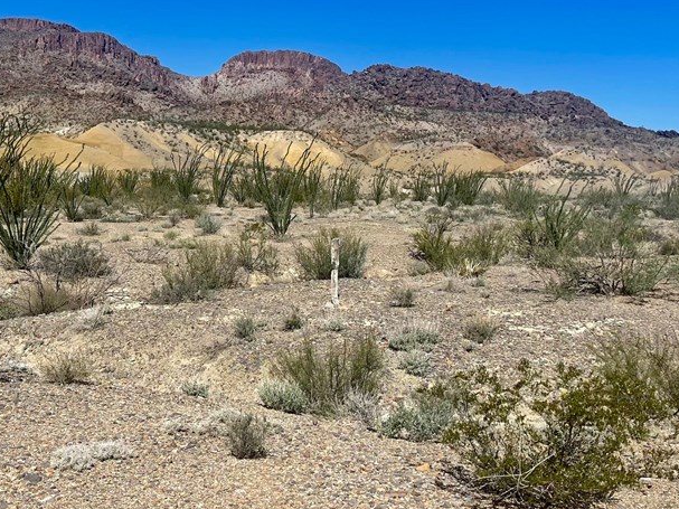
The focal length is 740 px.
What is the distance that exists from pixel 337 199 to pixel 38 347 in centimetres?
1905

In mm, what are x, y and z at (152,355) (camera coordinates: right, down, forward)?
(-2154, 1160, 8469)

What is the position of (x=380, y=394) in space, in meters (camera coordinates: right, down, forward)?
(0.38, 1.32, 7.23)

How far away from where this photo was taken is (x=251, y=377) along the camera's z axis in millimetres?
7841

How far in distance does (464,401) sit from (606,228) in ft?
30.9

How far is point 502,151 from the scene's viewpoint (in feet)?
239

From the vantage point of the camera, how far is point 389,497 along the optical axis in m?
4.57

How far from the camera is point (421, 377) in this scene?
787 centimetres

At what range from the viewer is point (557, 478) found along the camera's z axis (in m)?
4.61

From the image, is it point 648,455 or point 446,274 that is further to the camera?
point 446,274

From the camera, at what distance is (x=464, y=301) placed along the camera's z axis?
11.0 m

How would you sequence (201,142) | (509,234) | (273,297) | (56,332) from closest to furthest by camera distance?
(56,332), (273,297), (509,234), (201,142)

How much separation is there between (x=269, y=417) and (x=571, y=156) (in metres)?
73.7

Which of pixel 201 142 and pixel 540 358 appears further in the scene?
pixel 201 142

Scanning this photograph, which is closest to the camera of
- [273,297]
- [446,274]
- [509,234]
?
[273,297]

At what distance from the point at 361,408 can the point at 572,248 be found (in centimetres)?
842

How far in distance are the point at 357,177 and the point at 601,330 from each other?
23.7 meters

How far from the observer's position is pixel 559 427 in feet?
17.3

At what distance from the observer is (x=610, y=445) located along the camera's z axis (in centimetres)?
472

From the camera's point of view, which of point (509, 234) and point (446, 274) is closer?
point (446, 274)

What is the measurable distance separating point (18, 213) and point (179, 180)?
14.0m

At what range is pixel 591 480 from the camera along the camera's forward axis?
453cm

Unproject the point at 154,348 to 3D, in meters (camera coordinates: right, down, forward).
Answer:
(-2.17, 1.11, 8.64)
